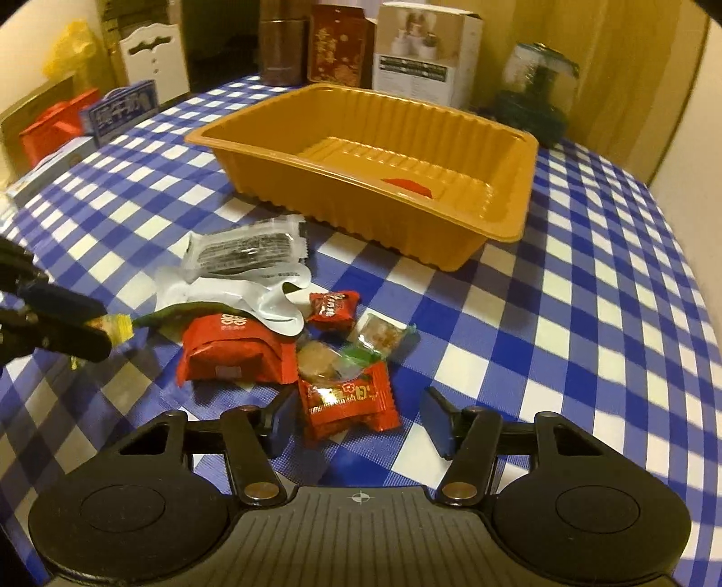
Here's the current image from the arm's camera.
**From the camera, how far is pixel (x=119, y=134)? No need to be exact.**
Its depth is about 661 millimeters.

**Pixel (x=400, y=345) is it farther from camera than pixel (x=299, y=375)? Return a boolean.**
True

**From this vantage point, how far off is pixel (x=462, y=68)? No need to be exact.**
Looks like 390 millimeters.

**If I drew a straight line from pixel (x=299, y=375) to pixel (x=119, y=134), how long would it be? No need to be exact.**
Straight line: 964 millimeters.

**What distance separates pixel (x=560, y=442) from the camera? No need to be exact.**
Around 74 millimeters.

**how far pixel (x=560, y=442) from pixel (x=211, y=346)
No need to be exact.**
I get 152 millimeters.

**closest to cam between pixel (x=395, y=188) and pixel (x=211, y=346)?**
It looks like pixel (x=211, y=346) is nearer.

